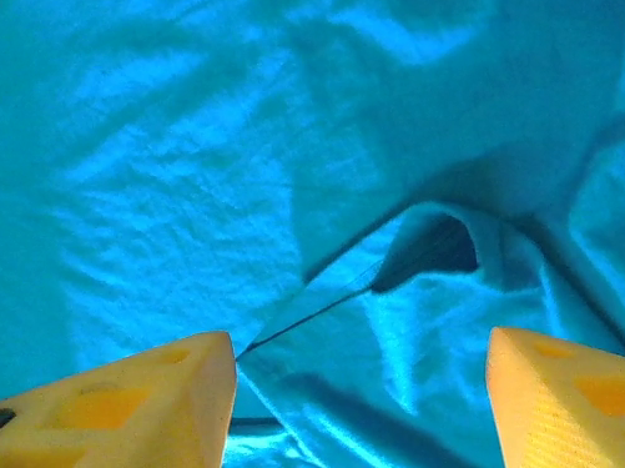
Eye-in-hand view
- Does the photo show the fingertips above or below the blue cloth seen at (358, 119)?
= below
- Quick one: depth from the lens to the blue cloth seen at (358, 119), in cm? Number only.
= 20.2
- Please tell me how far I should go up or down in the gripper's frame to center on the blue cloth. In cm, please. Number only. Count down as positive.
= -0.5
